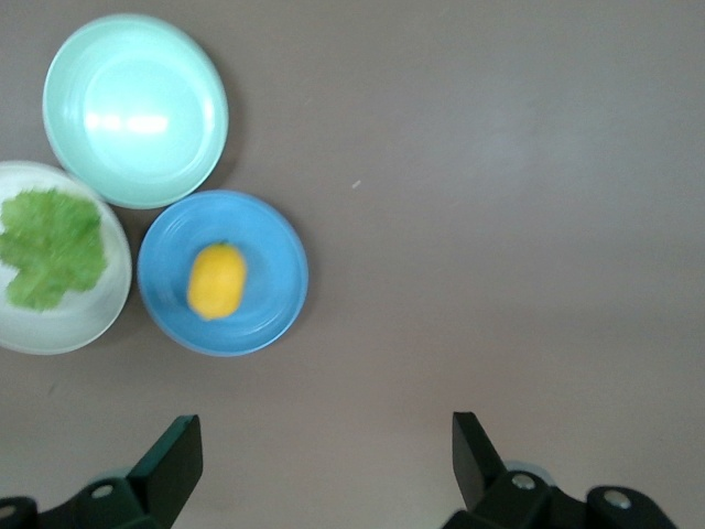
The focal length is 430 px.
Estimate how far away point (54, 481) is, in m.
0.58
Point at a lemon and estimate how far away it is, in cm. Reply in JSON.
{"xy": [217, 281], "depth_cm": 45.9}
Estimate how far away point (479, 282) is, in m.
0.53
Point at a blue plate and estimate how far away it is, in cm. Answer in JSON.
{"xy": [270, 236], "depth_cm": 49.8}
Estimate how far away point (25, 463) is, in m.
0.58
